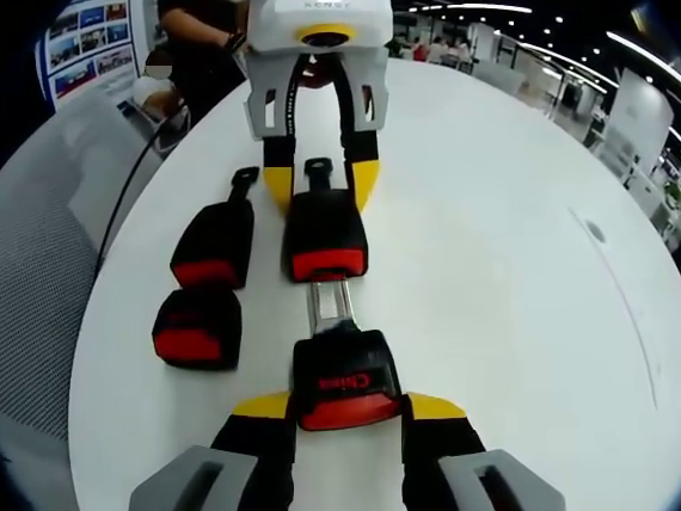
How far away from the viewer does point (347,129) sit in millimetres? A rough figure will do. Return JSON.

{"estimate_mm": 174}

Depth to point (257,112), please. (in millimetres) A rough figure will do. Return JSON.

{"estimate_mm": 148}

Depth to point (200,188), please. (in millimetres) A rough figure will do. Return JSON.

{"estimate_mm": 249}

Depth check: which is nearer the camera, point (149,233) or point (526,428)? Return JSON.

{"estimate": "point (526,428)"}

